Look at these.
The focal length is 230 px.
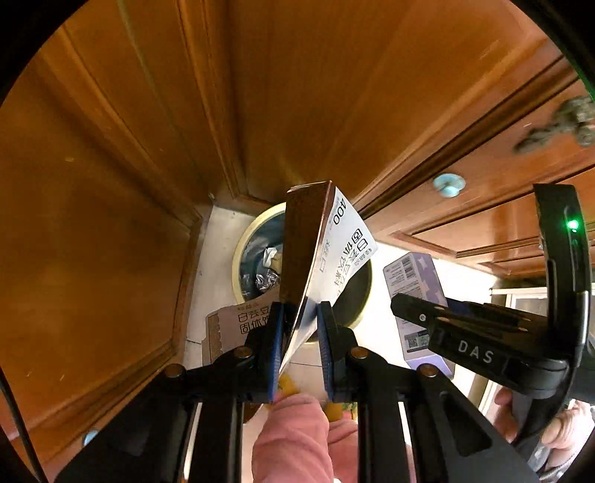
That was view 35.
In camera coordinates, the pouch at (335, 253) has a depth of 129 mm.
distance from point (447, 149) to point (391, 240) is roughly 401 mm
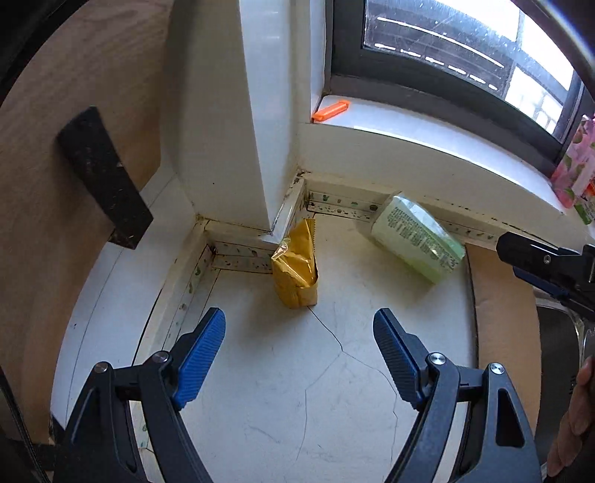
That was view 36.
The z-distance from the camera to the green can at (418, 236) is 214 mm.
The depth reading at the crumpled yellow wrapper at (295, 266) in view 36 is 205 mm.
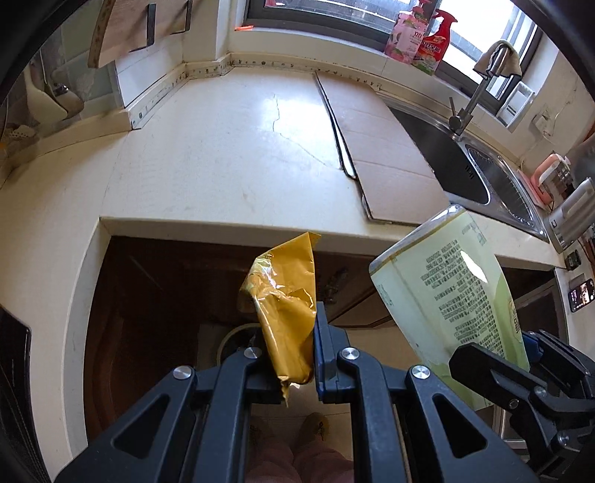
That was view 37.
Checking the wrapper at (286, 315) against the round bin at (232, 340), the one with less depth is the wrapper.
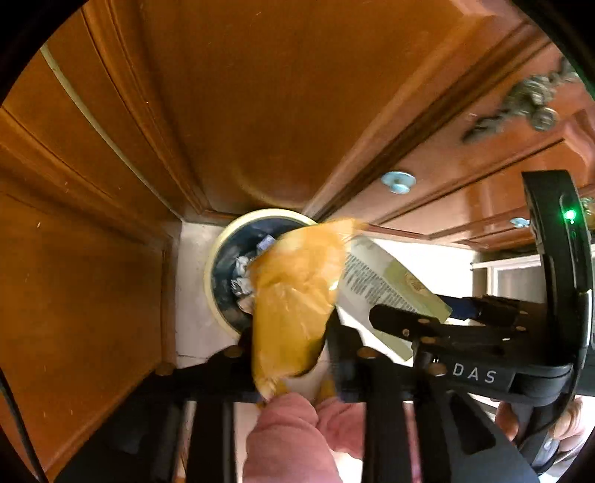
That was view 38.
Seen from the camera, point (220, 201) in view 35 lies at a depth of 522 mm.
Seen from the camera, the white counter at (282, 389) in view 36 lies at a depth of 189 mm.
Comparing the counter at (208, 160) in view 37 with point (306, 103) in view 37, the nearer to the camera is the counter at (208, 160) in view 37.
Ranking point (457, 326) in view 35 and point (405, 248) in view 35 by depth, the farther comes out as point (405, 248) in view 35.
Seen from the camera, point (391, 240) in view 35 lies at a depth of 557 mm.
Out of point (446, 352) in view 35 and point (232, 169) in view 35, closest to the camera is point (446, 352) in view 35.
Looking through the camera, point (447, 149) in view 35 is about 174 mm away.
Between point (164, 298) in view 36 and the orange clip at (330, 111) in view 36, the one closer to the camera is point (164, 298) in view 36.
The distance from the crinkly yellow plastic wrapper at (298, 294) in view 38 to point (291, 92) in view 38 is 145 mm.
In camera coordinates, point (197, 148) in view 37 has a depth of 265 mm.
